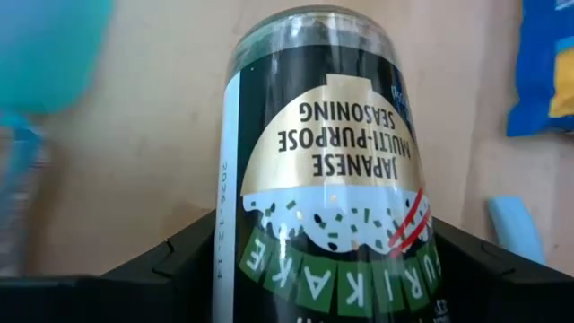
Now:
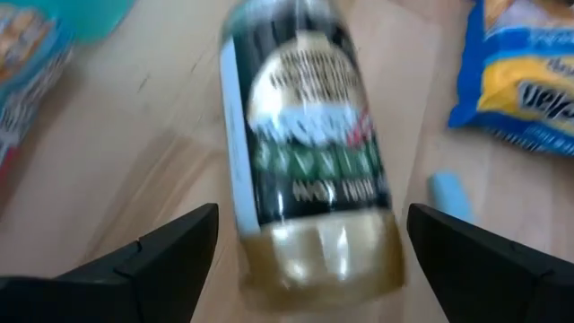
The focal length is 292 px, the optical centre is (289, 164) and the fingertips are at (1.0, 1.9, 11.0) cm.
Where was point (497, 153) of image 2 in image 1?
[565, 153]
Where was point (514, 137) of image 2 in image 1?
out of view
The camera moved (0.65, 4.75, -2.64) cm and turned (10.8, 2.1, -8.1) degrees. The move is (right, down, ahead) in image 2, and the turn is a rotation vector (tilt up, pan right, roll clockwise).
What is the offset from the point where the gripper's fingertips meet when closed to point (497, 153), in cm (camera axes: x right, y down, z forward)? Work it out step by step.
Same point in image 1: (565, 153)
Lens distortion: small
Without the rotation = (565, 153) rotated by (-10.8, -2.1, 8.1) degrees = (546, 246)
Parallax in y = 246 - 153 = 93 px
Pixels from centre = 246 - 164 = 82 px
Depth = (focal length * move down - pixels from centre * move ahead) / parallax = (292 * 4.75 - 82 * (-2.64)) / 93 = (1387 - (-216.48)) / 93 = 1603.48 / 93 = 17.2 cm
Right of the camera: about 12.4 cm
Down from the camera: about -0.6 cm
Offset = (right, down, depth) - fingertips = (12.4, -0.6, 17.2) - (1.0, 1.9, 11.0) = (11.4, -2.5, 6.2) cm
Between the fingers? no
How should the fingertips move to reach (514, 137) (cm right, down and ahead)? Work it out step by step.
Same point in image 1: out of view, so can't triangulate
Estimated depth: about 16.8 cm
Right of the camera: about 13.1 cm
Down from the camera: about -1.6 cm
Offset = (right, down, depth) - fingertips = (13.1, -1.6, 16.8) - (1.0, 1.9, 11.0) = (12.1, -3.5, 5.8) cm
Between the fingers? no
